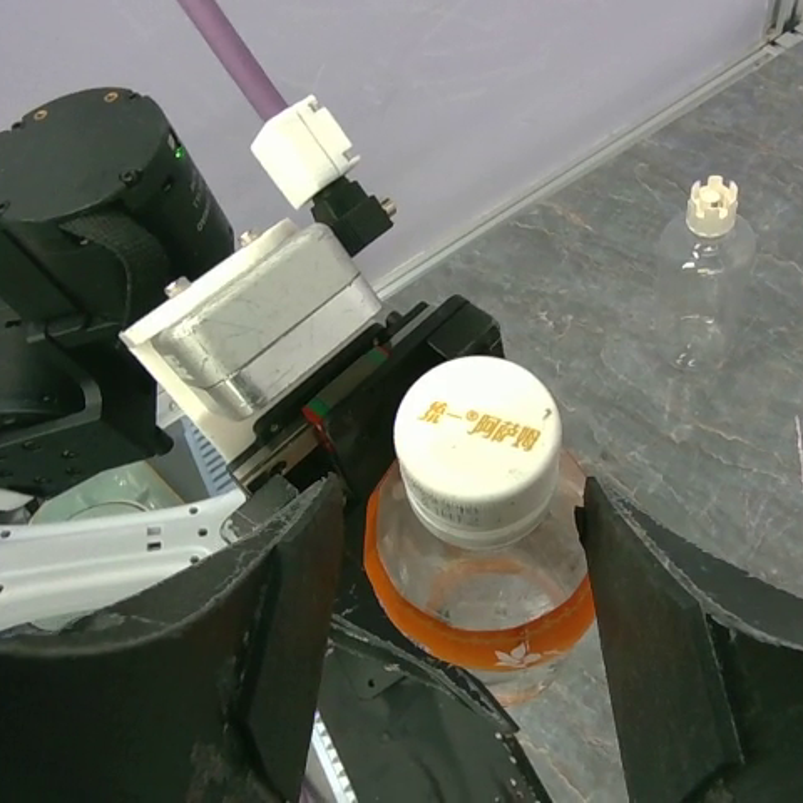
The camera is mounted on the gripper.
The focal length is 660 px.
Which object is larger in real-world size, the bottle at 705,250 or the white cap at 479,430?
=> the bottle
Across the image, toward the bottle at 705,250, which way does the white cap at 479,430 need to go? Left or right?
=> right
Compared with the white cap at 479,430, is the bottle at 705,250 farther from the camera or closer to it?
=> farther
From the white cap at 479,430, which vertical direction in the image leads to the bottle at 705,250? Say up or down.
=> up
